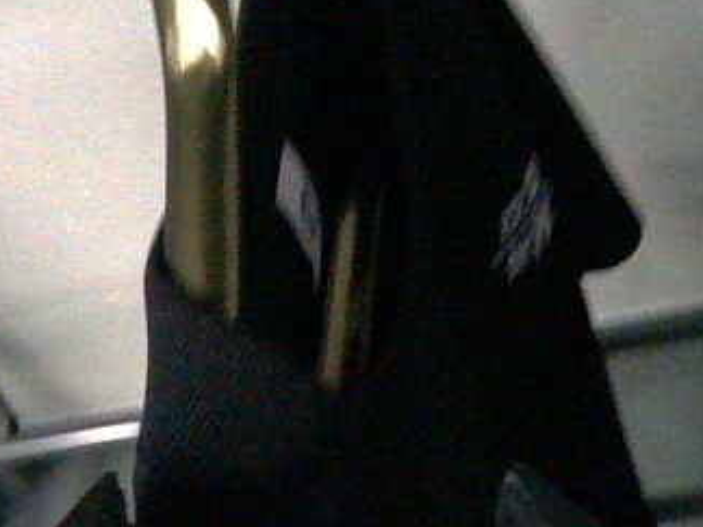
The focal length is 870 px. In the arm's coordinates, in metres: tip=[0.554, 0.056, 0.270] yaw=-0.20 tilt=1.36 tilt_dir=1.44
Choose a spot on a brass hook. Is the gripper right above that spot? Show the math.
Brass hook: at (181, 27)
Spot straight below the gripper: (292, 490)
Gap right in the image ≈ -0.001 m
Gap up in the image ≈ 0.035 m
Image right, in the arm's axes = (cos(yaw), sin(yaw)) = (cos(-0.20), sin(-0.20)) = (0.980, -0.199)
Image up, in the arm's axes = (-sin(yaw), cos(yaw)) = (0.199, 0.980)
Move = gap right * image right + gap up * image up = -0.001 * (0.980, -0.199) + 0.035 * (0.199, 0.980) = (0.006, 0.034) m
New position = tip + move = (0.554, 0.056) + (0.006, 0.034) = (0.560, 0.090) m
Length of the move = sqrt(0.006^2 + 0.034^2) = 0.035 m
Lined up (within 0.02 m)? 0.035 >= 0.02, so no
